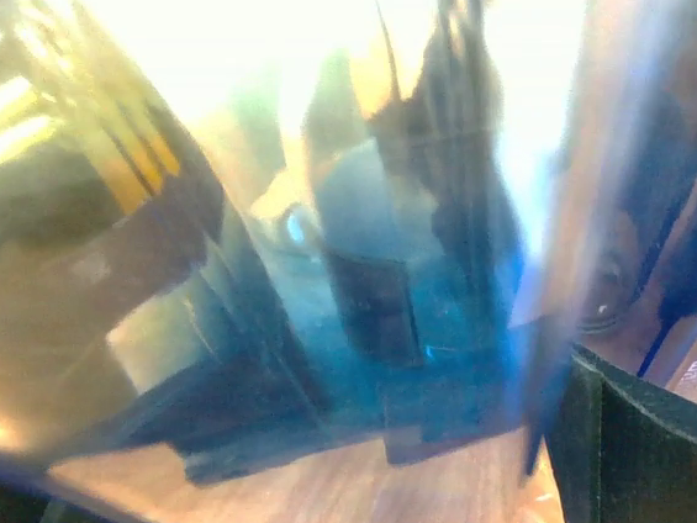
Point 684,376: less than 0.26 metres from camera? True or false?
true

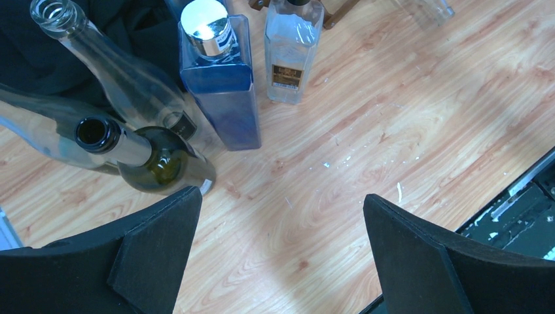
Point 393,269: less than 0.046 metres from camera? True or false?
false

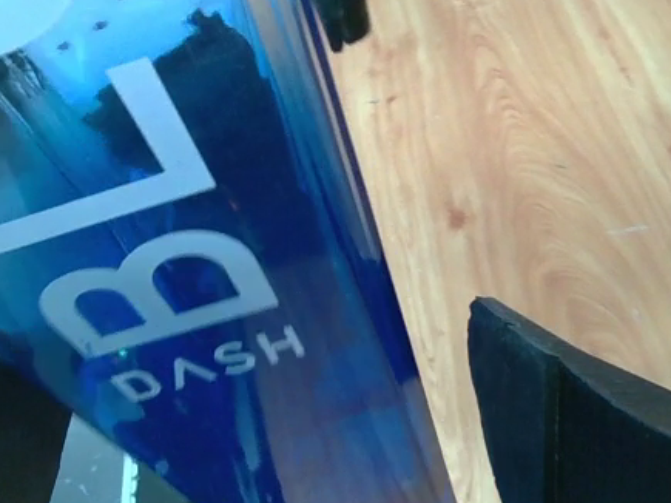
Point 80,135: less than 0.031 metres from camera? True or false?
false

